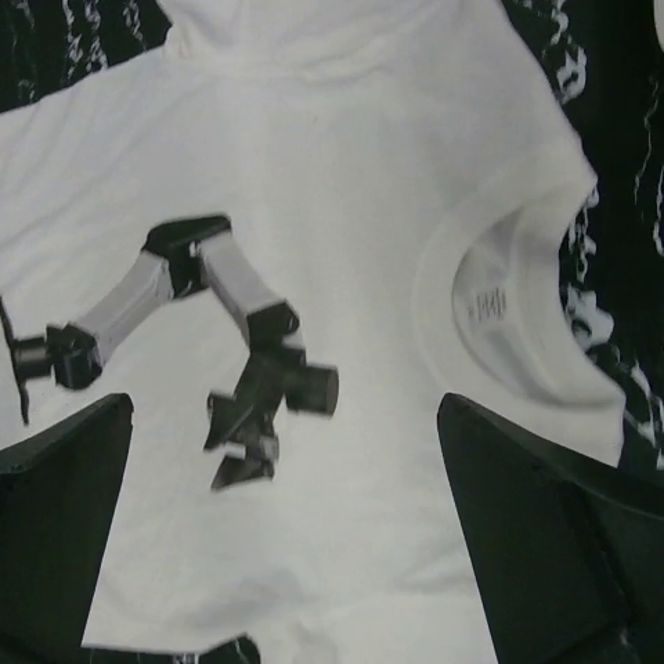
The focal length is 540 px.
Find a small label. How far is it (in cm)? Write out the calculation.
Position in the image: (487, 305)
Edge pixels: (467, 311), (506, 303)
Size in pixels = √((506 - 467)² + (311 - 303)²) = 40 px
Physical size ≈ 2.5 cm
Depth = focal length · physical size / size in pixels = 540 · 2.5 / 40 = 33.8 cm
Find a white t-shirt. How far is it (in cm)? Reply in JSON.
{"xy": [411, 152], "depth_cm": 35.8}
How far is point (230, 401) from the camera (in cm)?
41.5
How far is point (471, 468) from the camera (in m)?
0.12
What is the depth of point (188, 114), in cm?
41.2
